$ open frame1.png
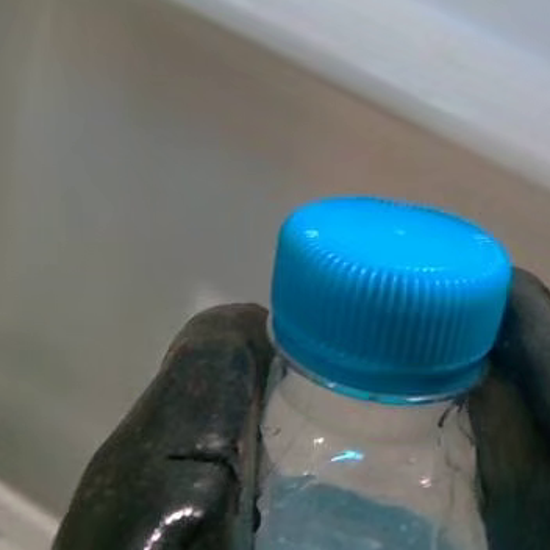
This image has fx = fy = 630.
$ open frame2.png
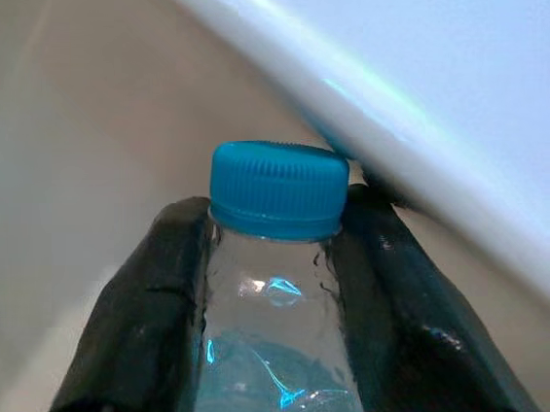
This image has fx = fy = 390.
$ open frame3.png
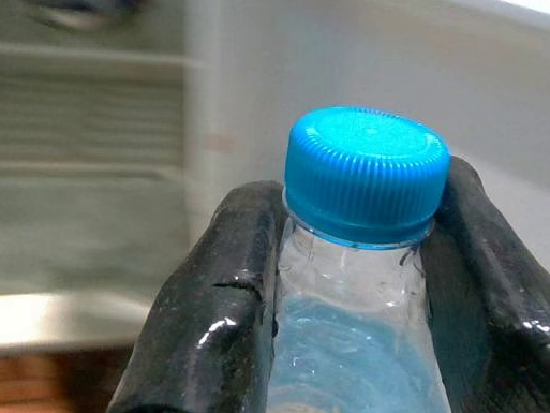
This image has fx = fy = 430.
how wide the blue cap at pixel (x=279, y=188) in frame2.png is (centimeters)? 1.9
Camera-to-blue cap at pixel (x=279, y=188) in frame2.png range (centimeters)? 7.2
